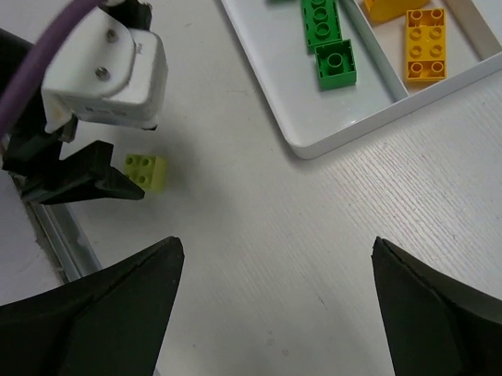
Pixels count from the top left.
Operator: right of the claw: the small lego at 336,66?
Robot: yes
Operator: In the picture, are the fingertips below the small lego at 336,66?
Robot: Yes.
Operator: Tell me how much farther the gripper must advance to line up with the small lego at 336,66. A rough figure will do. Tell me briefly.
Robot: About 205 millimeters, forward only.
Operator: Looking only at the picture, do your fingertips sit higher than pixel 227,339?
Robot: Yes.
